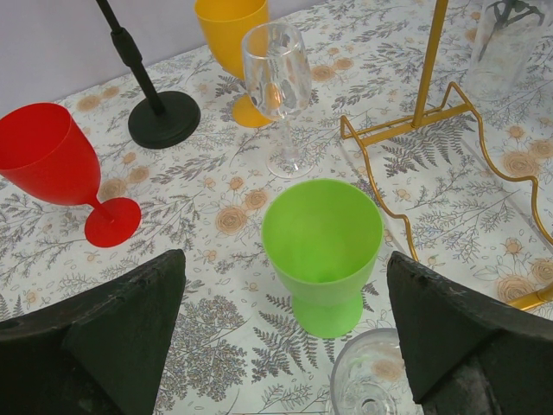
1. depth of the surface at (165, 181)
0.513 m
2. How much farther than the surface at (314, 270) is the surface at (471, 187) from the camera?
0.110 m
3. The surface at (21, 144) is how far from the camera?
0.379 m
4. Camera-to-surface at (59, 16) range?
0.551 m
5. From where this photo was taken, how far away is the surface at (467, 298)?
0.092 m
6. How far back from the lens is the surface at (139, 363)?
0.106 m
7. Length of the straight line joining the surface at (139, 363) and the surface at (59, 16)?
0.617 m
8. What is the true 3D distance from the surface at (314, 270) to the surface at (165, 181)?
0.275 m
